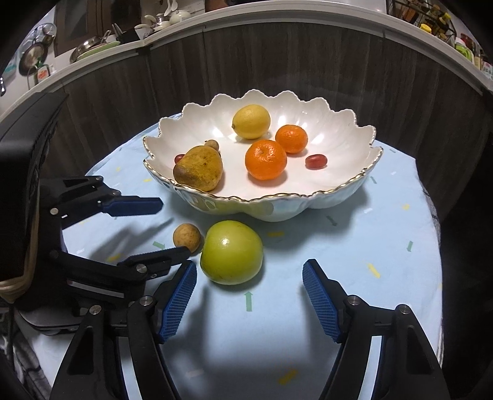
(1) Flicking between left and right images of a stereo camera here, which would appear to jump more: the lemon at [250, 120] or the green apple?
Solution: the green apple
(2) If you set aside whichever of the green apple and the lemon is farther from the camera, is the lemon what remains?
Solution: no
